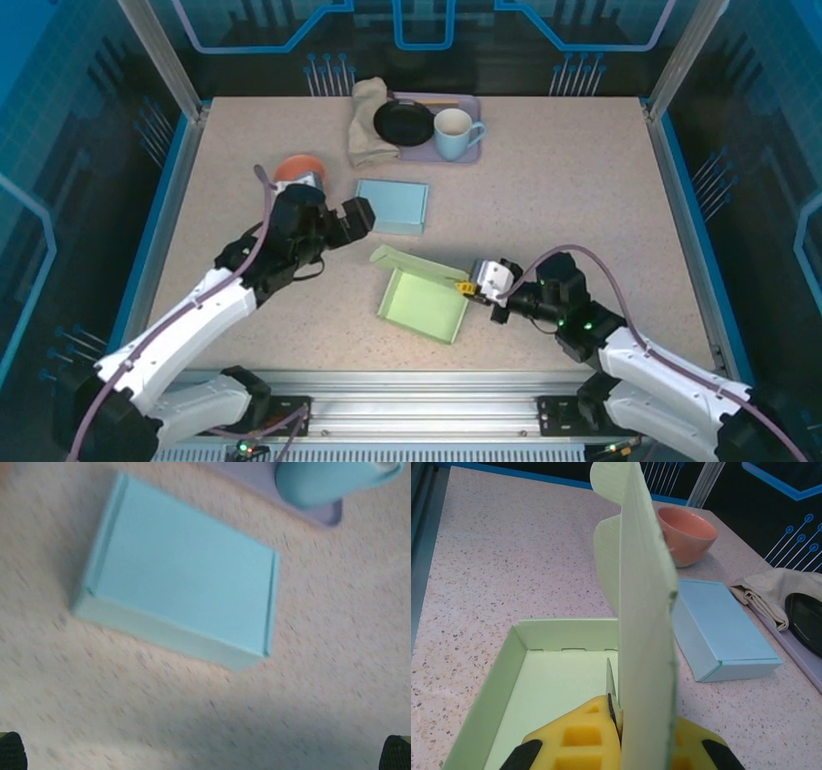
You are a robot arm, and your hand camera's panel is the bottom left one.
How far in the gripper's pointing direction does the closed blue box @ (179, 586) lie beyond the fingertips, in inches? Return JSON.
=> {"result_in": 7.2}
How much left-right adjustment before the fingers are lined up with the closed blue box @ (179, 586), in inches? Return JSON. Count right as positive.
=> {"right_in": -0.7}
